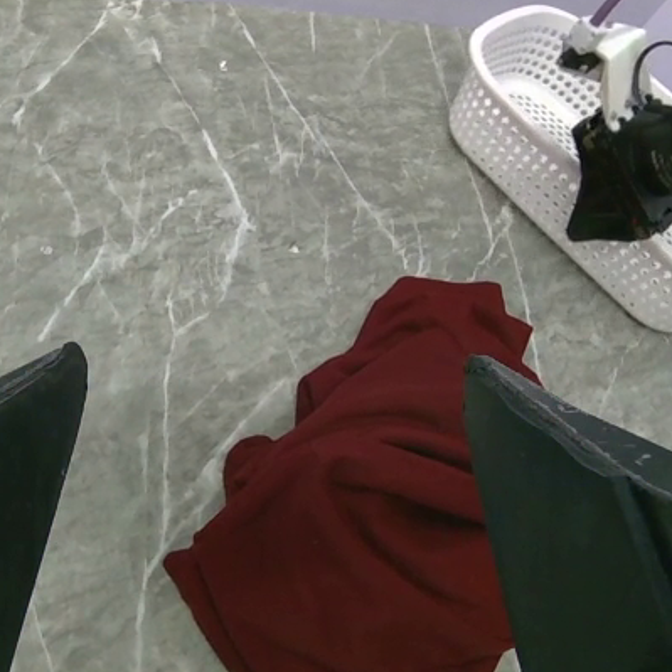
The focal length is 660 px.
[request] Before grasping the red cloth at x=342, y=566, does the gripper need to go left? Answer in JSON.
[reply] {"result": false}
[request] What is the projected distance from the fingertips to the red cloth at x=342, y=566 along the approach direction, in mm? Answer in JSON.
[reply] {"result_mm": 17}
